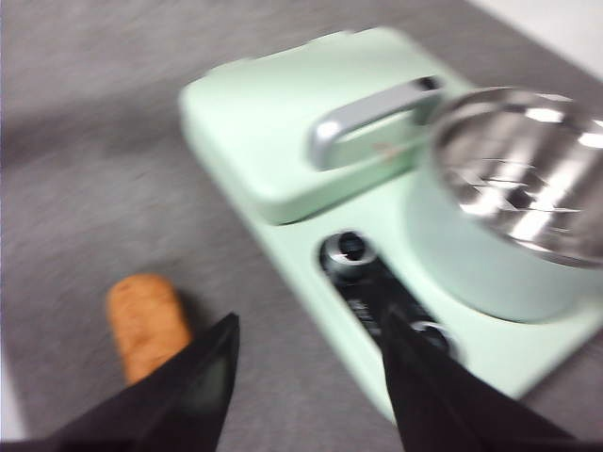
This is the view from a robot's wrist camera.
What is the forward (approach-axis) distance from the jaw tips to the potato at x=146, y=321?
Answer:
That'd be 145 mm.
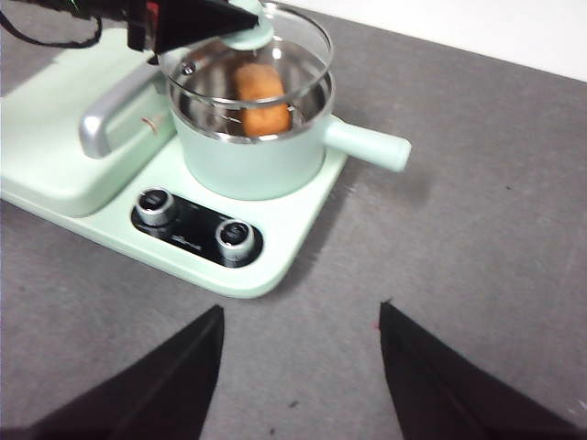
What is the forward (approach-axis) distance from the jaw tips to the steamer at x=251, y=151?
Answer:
That'd be 250 mm.
